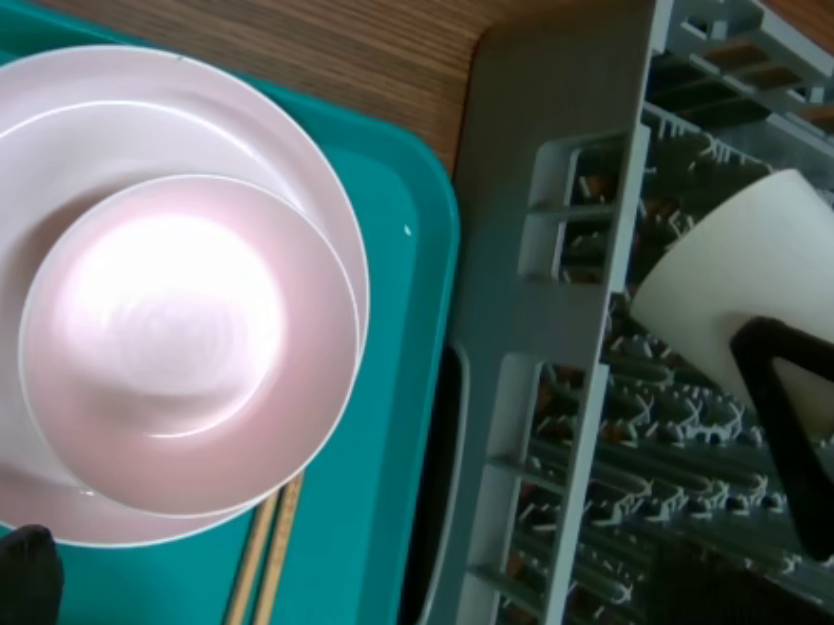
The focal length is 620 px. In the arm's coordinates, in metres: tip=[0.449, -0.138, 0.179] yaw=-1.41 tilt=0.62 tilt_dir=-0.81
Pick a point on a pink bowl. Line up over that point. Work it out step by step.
Pink bowl: at (189, 344)
Where the gripper would land: (132, 380)
Offset right in the picture ~ 0.022 m
Offset up in the picture ~ 0.013 m
Picture right, in the arm's axes = (cos(yaw), sin(yaw)) = (cos(-1.41), sin(-1.41)) = (0.160, -0.987)
Picture up, in the arm's axes = (-sin(yaw), cos(yaw)) = (0.987, 0.160)
Move = offset right * picture right + offset up * picture up = 0.022 * (0.160, -0.987) + 0.013 * (0.987, 0.160) = (0.016, -0.020) m
Goal = tip + move = (0.449, -0.138) + (0.016, -0.020) = (0.465, -0.158) m
Length of the move = sqrt(0.016**2 + (-0.020)**2) = 0.026 m
Already lined up (within 0.02 m)? 0.026 >= 0.02, so no
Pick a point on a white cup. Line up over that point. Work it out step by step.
White cup: at (770, 259)
Where the gripper would land: (132, 380)
Offset right in the picture ~ 0.203 m
Offset up in the picture ~ 0.050 m
Picture right, in the arm's axes = (cos(yaw), sin(yaw)) = (cos(-1.41), sin(-1.41)) = (0.160, -0.987)
Picture up, in the arm's axes = (-sin(yaw), cos(yaw)) = (0.987, 0.160)
Move = offset right * picture right + offset up * picture up = 0.203 * (0.160, -0.987) + 0.050 * (0.987, 0.160) = (0.082, -0.192) m
Goal = tip + move = (0.449, -0.138) + (0.082, -0.192) = (0.531, -0.330) m
Length of the move = sqrt(0.082**2 + (-0.192)**2) = 0.209 m
Already lined up (within 0.02 m)? 0.209 >= 0.02, so no
